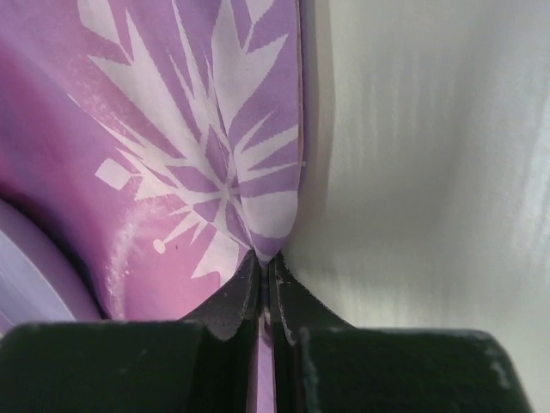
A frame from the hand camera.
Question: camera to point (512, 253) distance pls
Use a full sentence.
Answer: Looking through the camera, point (512, 253) is about 94mm away.

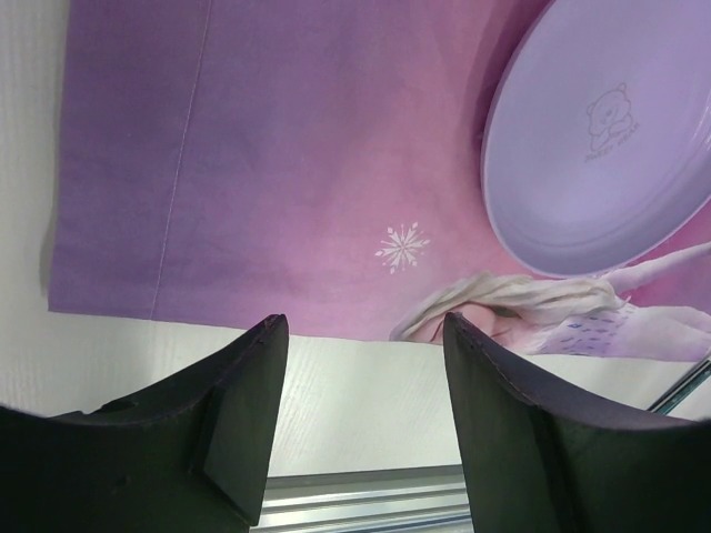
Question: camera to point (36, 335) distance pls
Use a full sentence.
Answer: Looking through the camera, point (36, 335) is about 229mm away.

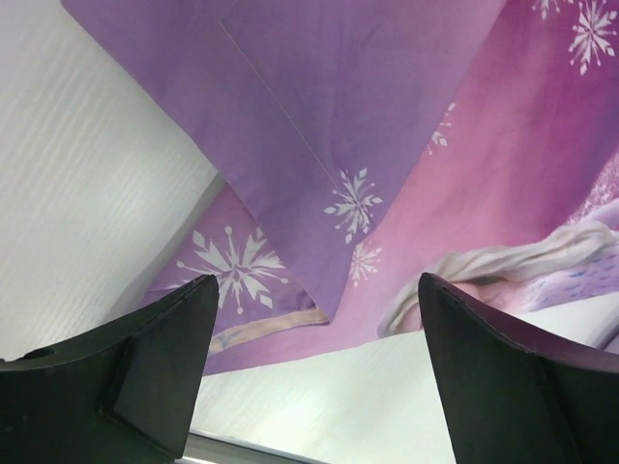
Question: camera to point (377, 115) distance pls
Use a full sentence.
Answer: Looking through the camera, point (377, 115) is about 195mm away.

